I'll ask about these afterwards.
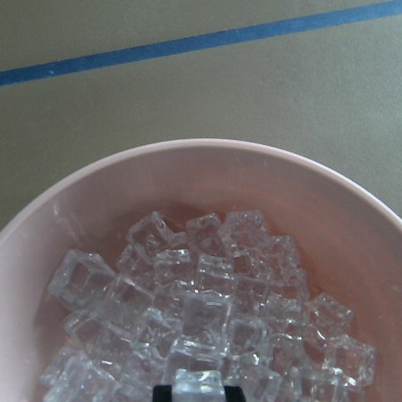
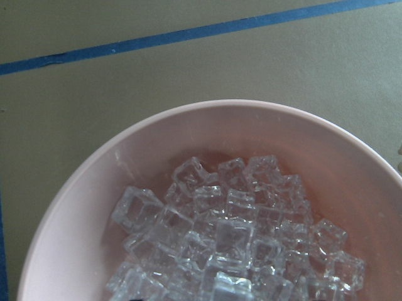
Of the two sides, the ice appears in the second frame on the left.
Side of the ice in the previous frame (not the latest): left.
